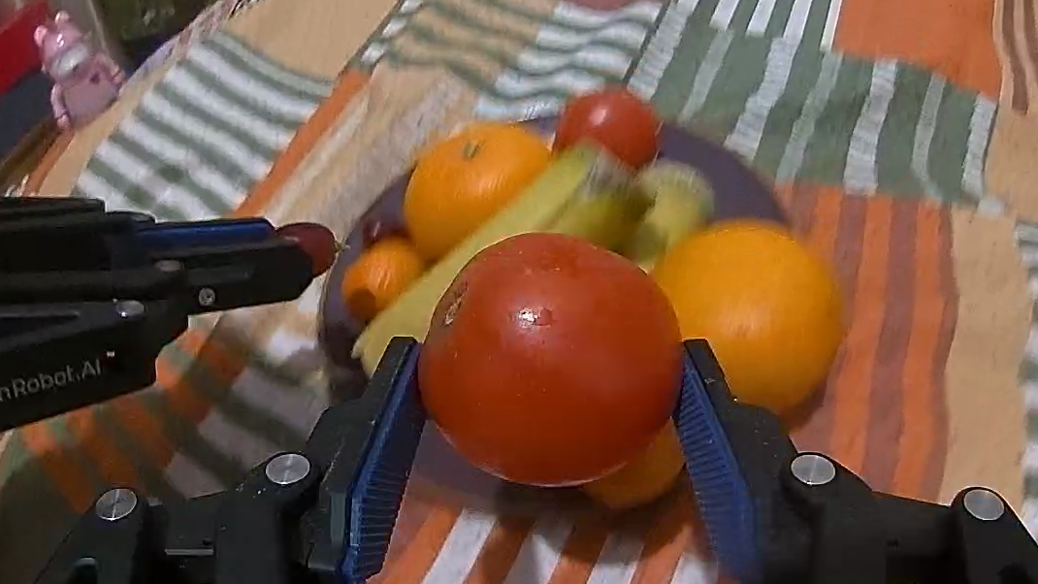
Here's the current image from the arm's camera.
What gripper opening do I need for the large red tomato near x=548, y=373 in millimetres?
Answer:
For the large red tomato near x=548, y=373, the width is 47 mm.
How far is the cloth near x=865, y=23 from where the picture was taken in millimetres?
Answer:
The image puts the cloth near x=865, y=23 at a depth of 325 mm.
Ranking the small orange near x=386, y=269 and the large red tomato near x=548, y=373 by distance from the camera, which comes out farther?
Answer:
Between the small orange near x=386, y=269 and the large red tomato near x=548, y=373, the more distant from the lens is the small orange.
